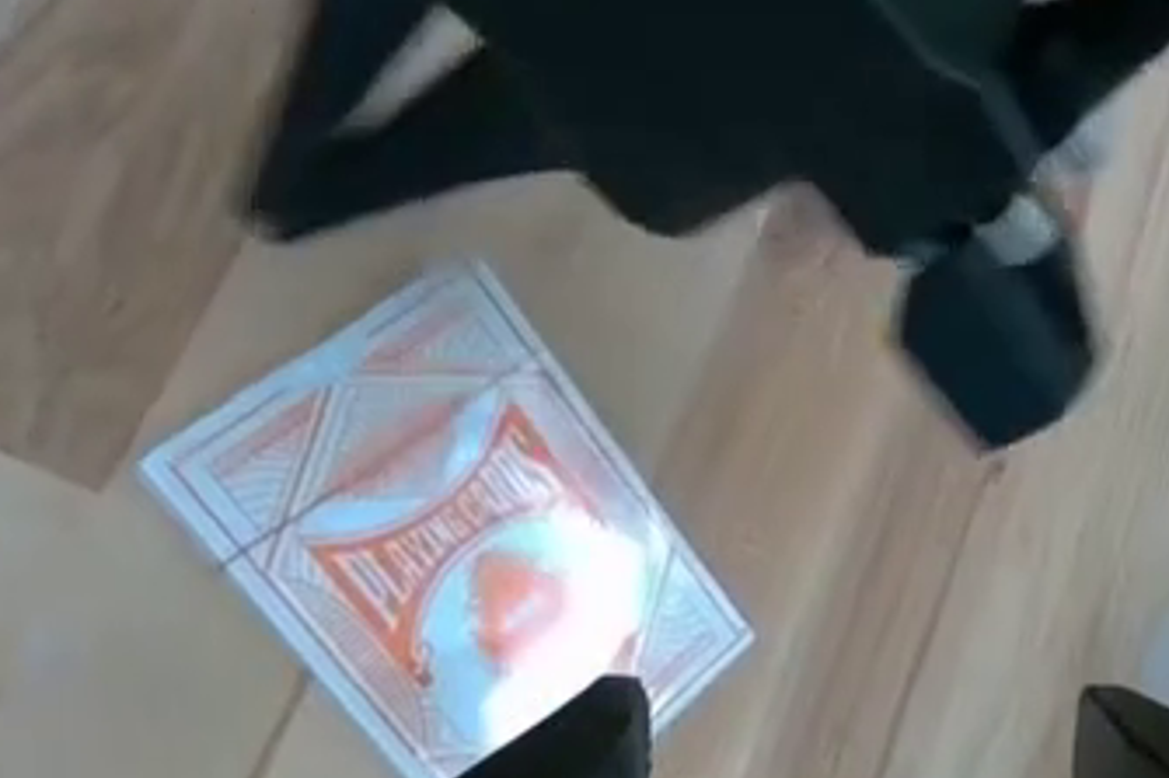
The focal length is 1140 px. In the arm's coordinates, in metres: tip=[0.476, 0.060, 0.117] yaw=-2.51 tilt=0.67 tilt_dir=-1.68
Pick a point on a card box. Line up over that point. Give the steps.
Card box: at (444, 559)
Where the gripper would land: (509, 698)
Gap right in the picture: about -0.013 m
Gap up in the picture: about 0.026 m
Picture right, in the arm's axes = (cos(yaw), sin(yaw)) = (cos(-2.51), sin(-2.51)) = (-0.807, -0.590)
Picture up, in the arm's axes = (-sin(yaw), cos(yaw)) = (0.590, -0.807)
Move = gap right * picture right + gap up * picture up = -0.013 * (-0.807, -0.590) + 0.026 * (0.590, -0.807) = (0.026, -0.013) m
Target = tip + move = (0.476, 0.060) + (0.026, -0.013) = (0.502, 0.047) m
Length of the move = sqrt(0.026^2 + (-0.013)^2) = 0.029 m
Lined up already (within 0.02 m)? 0.029 >= 0.02, so no
